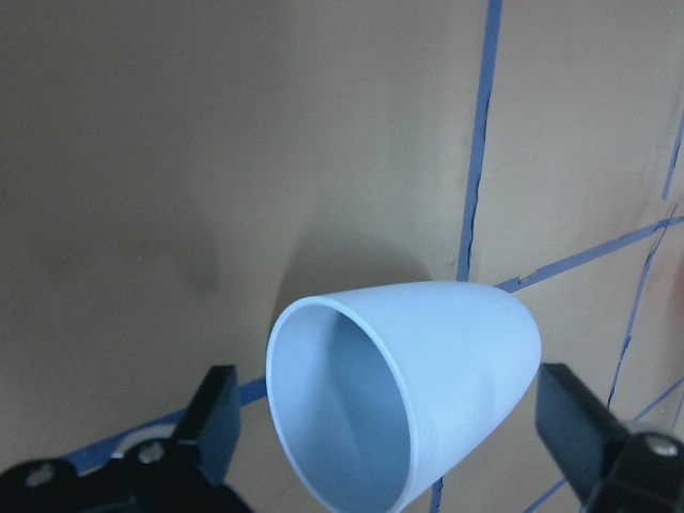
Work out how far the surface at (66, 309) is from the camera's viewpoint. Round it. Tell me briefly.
The z-distance from the camera to the surface at (66, 309) is 15 centimetres.

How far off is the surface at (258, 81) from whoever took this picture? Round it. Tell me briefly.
The surface at (258, 81) has a depth from the camera of 17 centimetres.

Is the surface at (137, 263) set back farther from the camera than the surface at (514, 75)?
No

